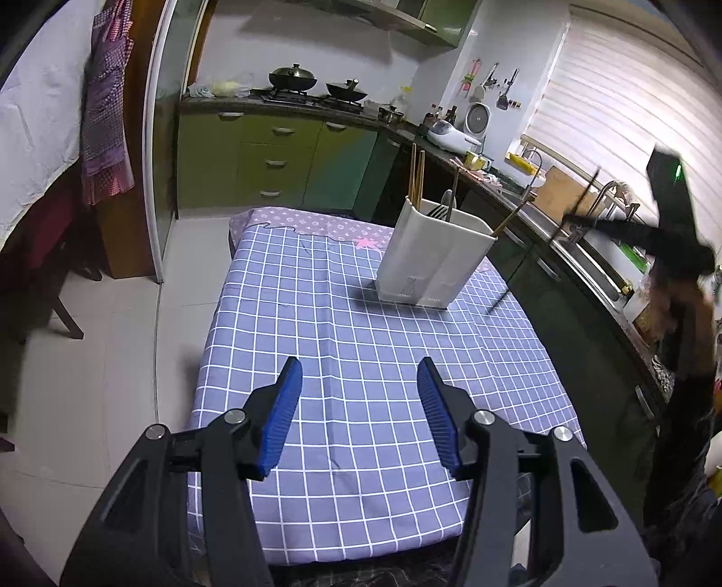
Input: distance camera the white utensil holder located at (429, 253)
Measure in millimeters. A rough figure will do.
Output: 373 millimeters.
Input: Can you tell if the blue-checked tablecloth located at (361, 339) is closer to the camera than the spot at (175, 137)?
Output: Yep.
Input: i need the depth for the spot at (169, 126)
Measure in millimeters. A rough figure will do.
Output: 976 millimeters.
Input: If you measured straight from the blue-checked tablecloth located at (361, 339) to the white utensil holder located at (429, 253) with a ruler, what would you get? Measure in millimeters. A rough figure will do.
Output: 149 millimeters.
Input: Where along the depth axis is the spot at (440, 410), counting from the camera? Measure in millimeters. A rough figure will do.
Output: 87 millimeters.
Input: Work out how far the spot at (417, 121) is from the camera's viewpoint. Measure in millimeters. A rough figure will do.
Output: 1890 millimeters.
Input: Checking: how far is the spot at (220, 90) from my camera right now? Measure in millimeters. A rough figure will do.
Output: 1187 millimeters.
